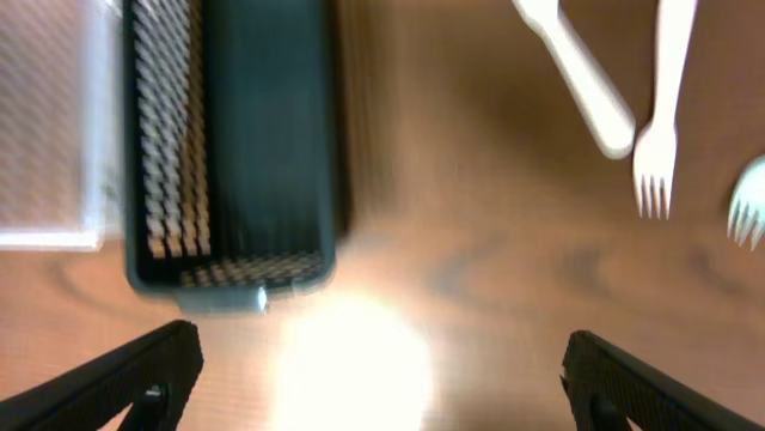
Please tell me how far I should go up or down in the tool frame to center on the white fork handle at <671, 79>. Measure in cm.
4.5 up
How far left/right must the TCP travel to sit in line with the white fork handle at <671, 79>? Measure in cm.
20.1 right
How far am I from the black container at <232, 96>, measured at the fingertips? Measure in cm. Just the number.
28.3
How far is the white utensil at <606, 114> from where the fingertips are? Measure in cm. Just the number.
26.3
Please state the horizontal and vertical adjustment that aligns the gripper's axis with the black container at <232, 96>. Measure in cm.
12.1 left / 2.7 up
